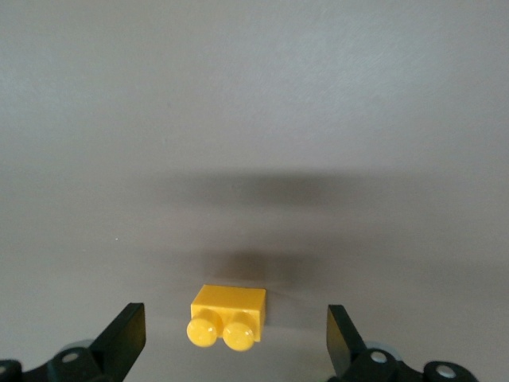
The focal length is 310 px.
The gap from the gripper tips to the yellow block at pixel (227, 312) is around 11.0cm.
